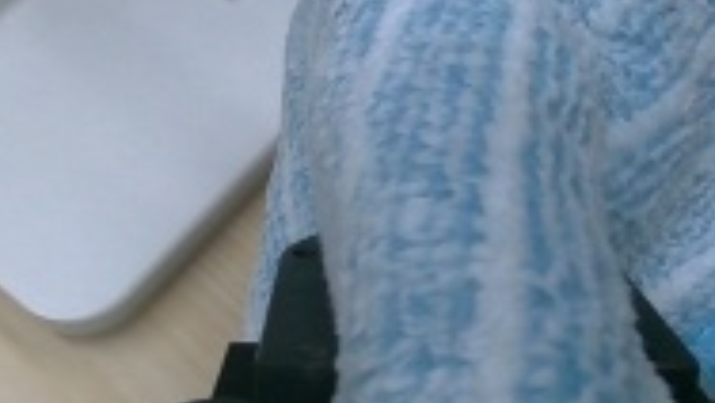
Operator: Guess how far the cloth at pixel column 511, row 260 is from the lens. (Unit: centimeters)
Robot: Approximately 7 cm.
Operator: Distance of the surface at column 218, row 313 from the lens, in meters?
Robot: Estimated at 0.19 m.
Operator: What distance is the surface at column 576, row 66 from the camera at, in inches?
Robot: About 4 in.
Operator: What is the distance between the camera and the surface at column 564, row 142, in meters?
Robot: The camera is 0.09 m from the surface at column 564, row 142.
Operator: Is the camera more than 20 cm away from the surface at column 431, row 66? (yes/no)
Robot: no
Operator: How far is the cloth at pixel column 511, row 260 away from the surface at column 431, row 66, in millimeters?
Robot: Close to 28 mm.
